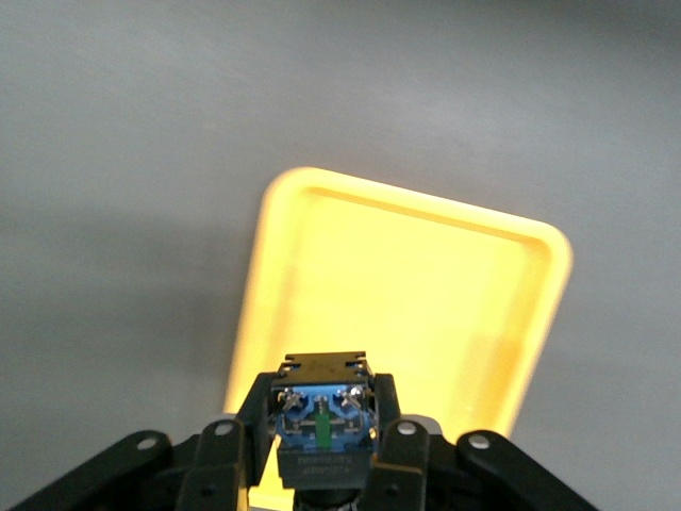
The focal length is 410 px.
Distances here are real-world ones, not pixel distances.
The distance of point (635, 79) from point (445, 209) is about 201 mm.
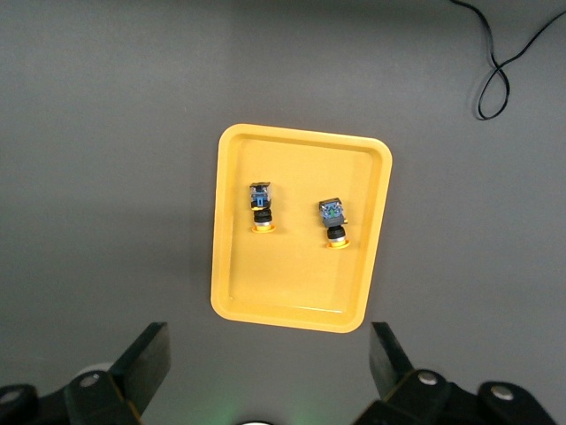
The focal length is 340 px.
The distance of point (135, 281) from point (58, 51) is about 394 mm.
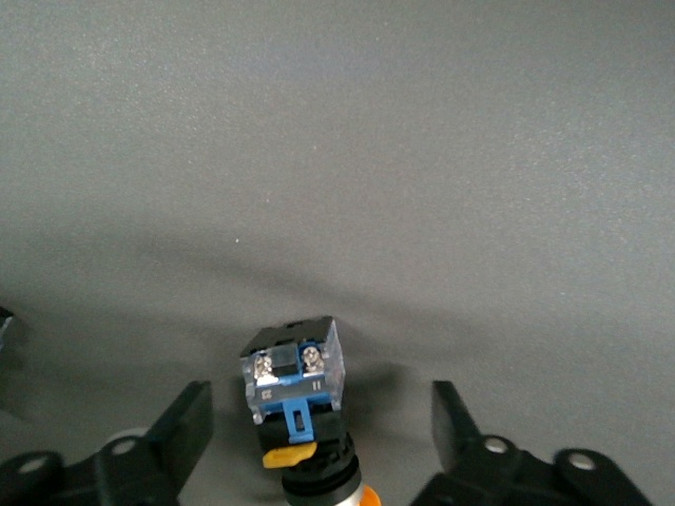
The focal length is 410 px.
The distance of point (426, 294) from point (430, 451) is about 67 mm.
